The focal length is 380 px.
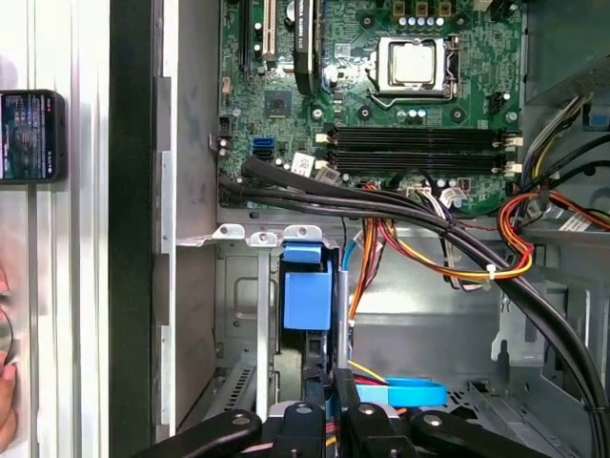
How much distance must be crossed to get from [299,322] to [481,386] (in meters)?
0.231

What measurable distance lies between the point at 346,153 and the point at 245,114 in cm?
9.0

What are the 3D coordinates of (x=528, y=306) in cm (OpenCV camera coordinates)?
(13.4, 4.4, 22.4)

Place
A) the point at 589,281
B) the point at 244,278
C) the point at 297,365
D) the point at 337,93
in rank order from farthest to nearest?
the point at 244,278 > the point at 337,93 > the point at 589,281 > the point at 297,365

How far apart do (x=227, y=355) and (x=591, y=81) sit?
0.352 meters

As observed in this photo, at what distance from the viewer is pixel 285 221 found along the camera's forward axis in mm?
324

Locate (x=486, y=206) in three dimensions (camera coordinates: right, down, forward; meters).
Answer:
(0.150, -0.022, 0.310)

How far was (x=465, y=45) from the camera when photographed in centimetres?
30.6

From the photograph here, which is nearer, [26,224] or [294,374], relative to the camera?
[294,374]

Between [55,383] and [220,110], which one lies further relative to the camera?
[55,383]

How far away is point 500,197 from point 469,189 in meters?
0.030

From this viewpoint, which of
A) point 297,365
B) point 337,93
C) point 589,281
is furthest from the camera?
point 337,93

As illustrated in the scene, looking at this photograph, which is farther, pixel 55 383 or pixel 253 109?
pixel 55 383

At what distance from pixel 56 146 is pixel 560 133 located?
0.426m

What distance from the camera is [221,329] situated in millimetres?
331

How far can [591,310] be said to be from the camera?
221 millimetres

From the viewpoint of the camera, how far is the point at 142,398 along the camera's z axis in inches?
6.32

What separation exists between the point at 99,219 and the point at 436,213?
0.287 m

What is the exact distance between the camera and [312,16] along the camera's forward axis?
9.47 inches

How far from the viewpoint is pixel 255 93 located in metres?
0.312

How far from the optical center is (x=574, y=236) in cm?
23.2

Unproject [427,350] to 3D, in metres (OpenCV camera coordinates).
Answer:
(0.107, 0.103, 0.330)

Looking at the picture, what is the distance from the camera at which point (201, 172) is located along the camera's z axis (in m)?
0.279
